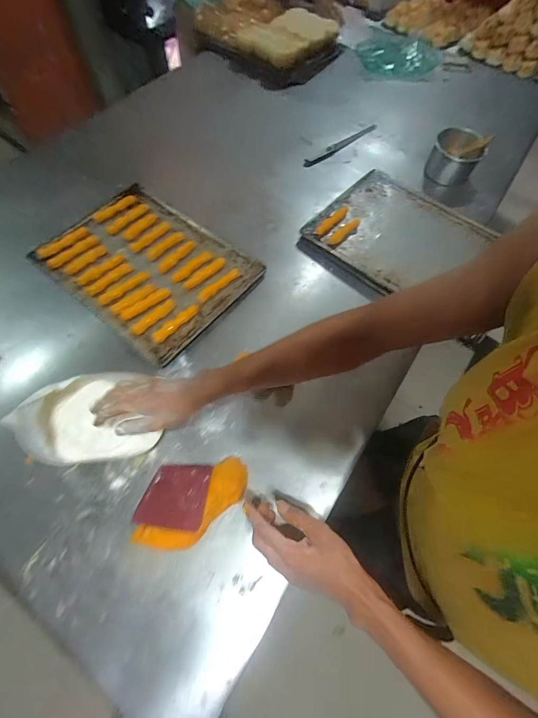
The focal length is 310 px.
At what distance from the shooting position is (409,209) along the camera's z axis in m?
0.81

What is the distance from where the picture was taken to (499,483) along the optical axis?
246 mm

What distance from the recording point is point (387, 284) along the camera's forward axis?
0.70 meters

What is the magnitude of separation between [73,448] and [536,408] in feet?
1.93

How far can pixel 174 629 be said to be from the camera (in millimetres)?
442

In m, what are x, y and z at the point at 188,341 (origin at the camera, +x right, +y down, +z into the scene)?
(-0.160, -0.035, 0.622)

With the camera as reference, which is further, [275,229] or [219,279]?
[275,229]

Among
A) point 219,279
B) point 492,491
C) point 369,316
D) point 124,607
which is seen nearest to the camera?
point 492,491

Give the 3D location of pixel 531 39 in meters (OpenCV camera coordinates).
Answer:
(1.077, -1.311, 1.277)

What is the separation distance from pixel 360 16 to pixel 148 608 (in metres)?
2.00

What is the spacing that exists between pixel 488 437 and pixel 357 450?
0.31 meters

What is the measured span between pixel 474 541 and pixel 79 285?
0.78 metres

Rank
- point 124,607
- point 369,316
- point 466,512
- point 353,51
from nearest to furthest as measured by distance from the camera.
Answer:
point 466,512 → point 369,316 → point 124,607 → point 353,51

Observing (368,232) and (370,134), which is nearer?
(368,232)

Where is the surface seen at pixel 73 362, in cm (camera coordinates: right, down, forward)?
(-38.4, 0.8, 61.0)

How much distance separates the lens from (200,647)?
43.2 centimetres

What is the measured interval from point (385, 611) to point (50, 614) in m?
0.45

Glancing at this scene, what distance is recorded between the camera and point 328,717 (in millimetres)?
1425

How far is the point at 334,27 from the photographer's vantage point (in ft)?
3.61

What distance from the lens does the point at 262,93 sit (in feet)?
3.86

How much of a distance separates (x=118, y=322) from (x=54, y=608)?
18.62 inches

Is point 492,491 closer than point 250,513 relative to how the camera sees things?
Yes

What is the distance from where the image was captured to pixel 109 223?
0.76 meters
